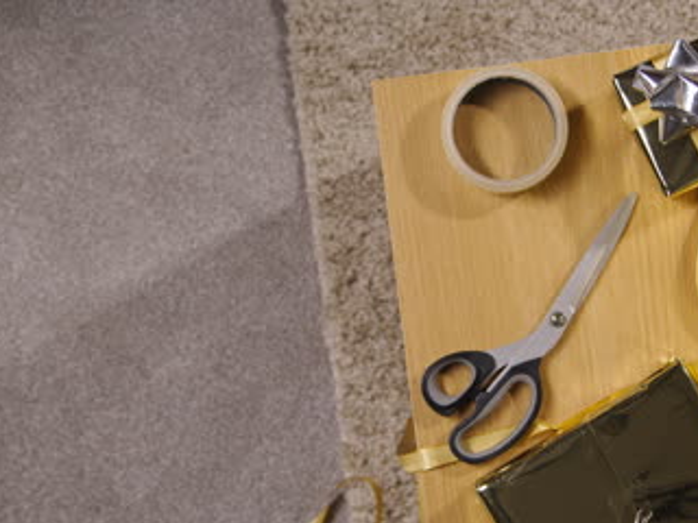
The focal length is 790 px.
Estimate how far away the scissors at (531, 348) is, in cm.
55.0
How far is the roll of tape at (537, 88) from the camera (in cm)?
53.0
